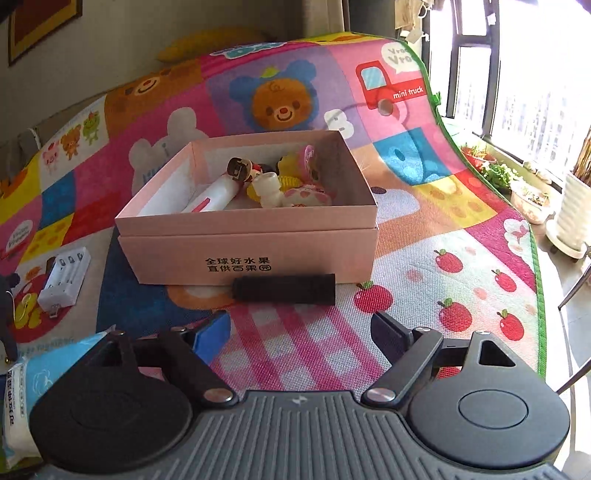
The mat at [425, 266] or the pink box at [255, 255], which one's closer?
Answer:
the pink box
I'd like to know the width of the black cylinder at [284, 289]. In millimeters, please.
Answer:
20 mm
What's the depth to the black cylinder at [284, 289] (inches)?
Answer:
7.6 in
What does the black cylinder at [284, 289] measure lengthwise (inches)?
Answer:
3.0 in
